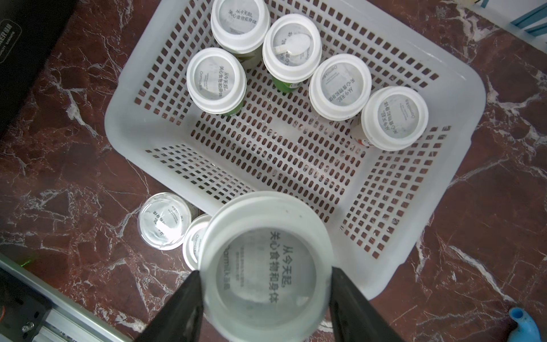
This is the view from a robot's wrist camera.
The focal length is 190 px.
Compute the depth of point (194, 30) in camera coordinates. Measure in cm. 24.0 cm
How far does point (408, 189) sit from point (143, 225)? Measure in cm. 33.4 cm
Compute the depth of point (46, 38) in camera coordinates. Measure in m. 0.304 m
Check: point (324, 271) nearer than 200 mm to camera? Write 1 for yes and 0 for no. 1
